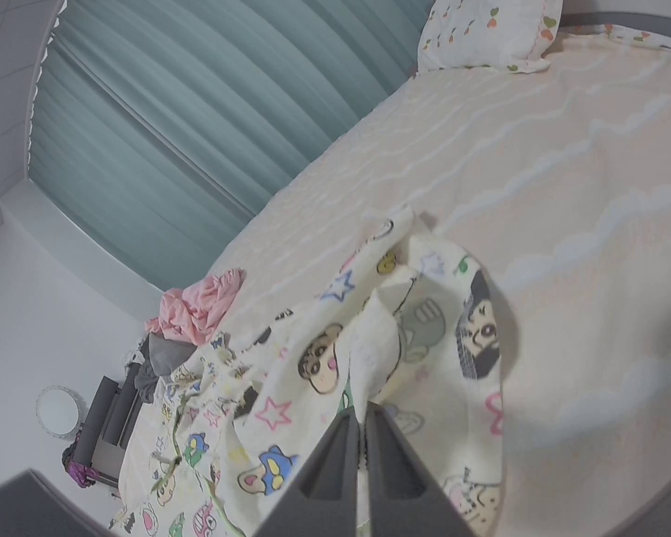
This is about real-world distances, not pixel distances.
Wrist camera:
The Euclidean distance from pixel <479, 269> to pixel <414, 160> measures 0.23m.
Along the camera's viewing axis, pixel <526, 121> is 0.17m out.
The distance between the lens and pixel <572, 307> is 0.08m.
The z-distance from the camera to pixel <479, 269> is 0.12m.
